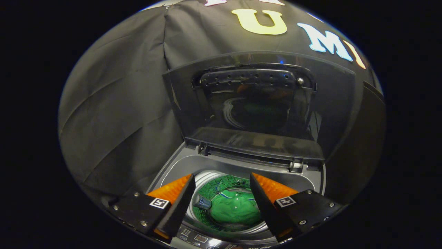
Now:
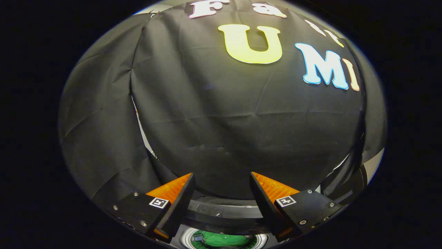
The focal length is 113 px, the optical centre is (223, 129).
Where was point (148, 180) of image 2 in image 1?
[171, 132]
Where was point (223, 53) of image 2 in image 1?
[239, 28]
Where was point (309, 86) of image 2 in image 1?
[316, 53]
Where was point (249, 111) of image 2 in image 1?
hidden
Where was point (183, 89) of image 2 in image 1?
[210, 52]
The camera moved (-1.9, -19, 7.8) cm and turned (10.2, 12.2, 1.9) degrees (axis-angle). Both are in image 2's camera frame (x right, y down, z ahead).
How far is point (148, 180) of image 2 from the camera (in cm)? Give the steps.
In image 1: (171, 132)
Lens distortion: too large to triangulate
Estimated depth ≈ 50.0 cm
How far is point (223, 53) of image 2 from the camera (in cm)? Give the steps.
In image 1: (239, 28)
Lens distortion: too large to triangulate
Estimated depth ≈ 40.3 cm
